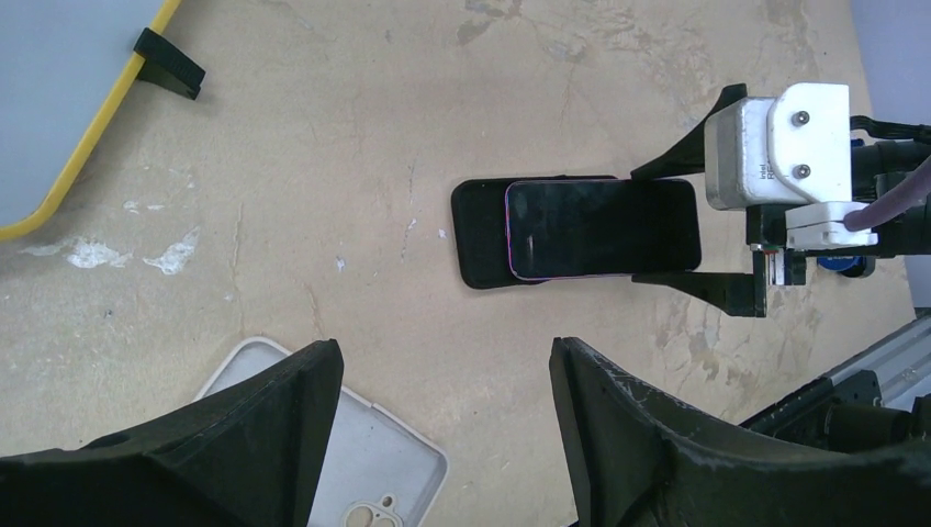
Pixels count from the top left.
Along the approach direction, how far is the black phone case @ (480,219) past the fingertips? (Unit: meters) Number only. 0.165
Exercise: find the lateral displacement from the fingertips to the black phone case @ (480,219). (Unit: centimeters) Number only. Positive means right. 1.3
